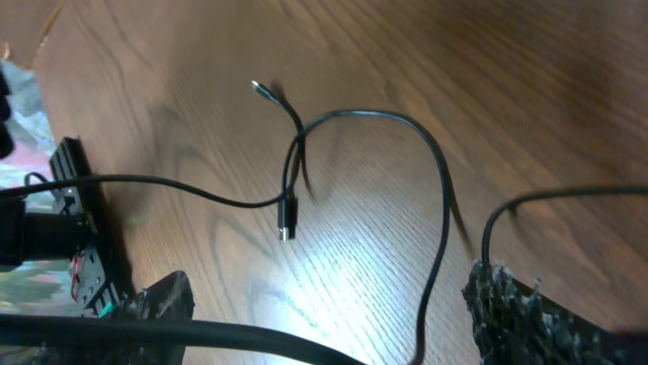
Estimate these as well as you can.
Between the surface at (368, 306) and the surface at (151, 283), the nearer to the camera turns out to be the surface at (368, 306).
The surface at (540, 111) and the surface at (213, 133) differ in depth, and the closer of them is the surface at (540, 111).
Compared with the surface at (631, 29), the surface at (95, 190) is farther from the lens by 29.6 centimetres.
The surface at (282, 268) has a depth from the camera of 31.4 centimetres.
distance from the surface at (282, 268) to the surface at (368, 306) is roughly 9.0 centimetres
